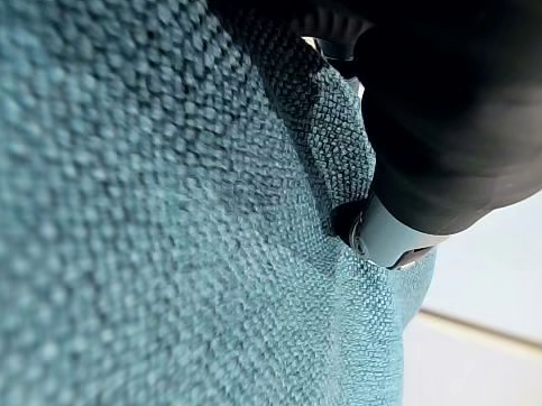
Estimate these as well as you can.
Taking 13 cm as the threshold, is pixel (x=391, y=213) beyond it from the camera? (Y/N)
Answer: N
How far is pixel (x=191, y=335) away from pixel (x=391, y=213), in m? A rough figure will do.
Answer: 0.05
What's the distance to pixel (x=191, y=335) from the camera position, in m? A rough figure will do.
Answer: 0.07
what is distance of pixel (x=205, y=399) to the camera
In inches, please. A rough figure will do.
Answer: 3
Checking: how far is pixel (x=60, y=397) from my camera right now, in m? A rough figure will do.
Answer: 0.05
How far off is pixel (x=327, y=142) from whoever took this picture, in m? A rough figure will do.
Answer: 0.10
